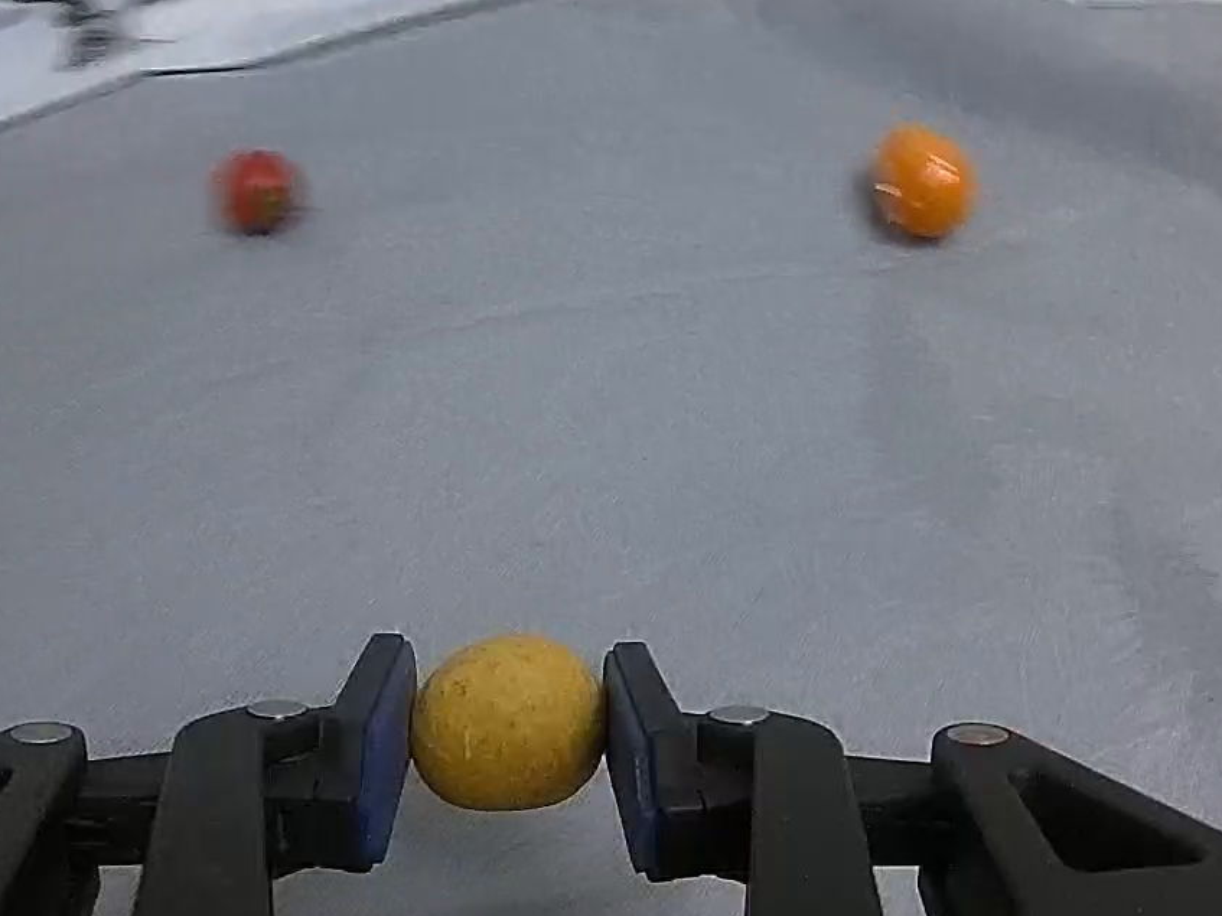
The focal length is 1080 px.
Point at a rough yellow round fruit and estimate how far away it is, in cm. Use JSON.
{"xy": [508, 717], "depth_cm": 12.6}
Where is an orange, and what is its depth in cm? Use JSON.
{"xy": [925, 183], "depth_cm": 33.7}
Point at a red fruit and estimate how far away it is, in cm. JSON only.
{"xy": [260, 189], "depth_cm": 37.7}
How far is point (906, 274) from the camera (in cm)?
33.4
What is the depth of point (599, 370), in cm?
31.9
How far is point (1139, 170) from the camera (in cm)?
34.9
